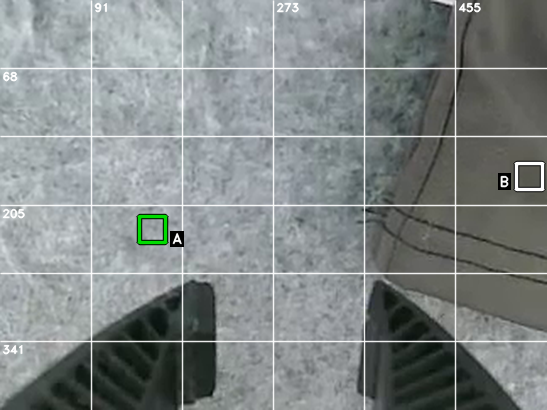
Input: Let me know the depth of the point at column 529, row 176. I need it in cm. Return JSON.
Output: {"result_cm": 18.9}
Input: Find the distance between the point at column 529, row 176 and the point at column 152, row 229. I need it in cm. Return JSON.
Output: {"result_cm": 9.9}
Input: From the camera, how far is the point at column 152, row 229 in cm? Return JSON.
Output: {"result_cm": 20.8}
